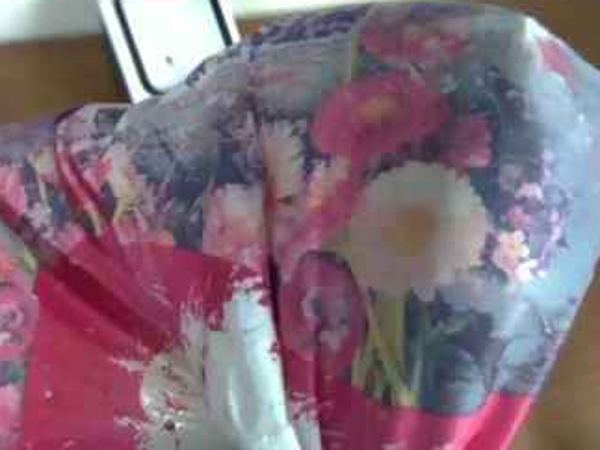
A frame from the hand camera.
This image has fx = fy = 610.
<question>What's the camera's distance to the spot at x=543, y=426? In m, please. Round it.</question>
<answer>The depth is 0.46 m.</answer>
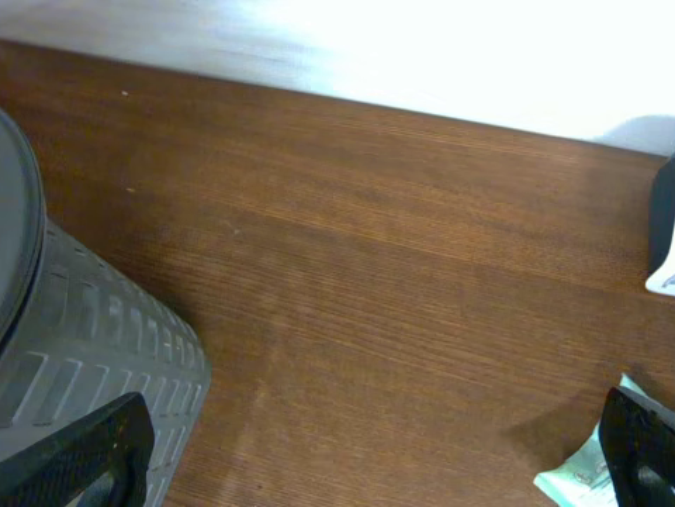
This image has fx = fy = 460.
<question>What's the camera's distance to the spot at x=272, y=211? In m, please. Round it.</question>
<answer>The depth is 0.46 m.</answer>
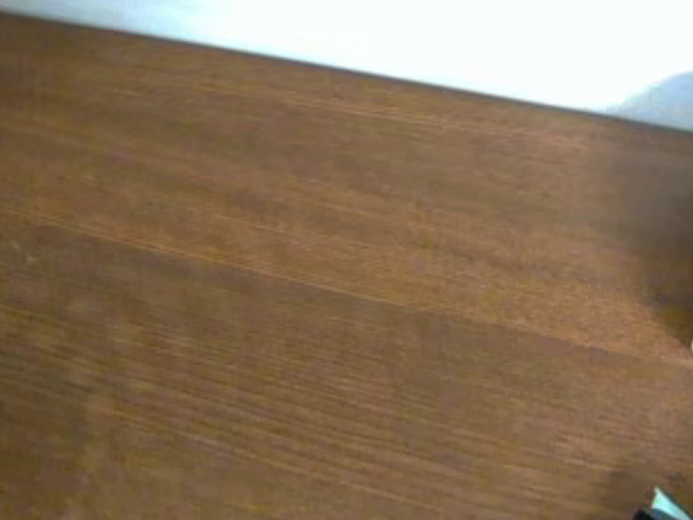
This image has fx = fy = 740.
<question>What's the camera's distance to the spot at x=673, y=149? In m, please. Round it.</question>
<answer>The depth is 0.48 m.</answer>
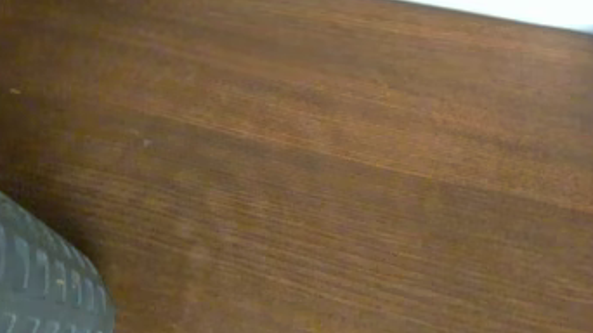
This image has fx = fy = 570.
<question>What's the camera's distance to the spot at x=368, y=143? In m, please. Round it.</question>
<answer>The depth is 0.44 m.</answer>
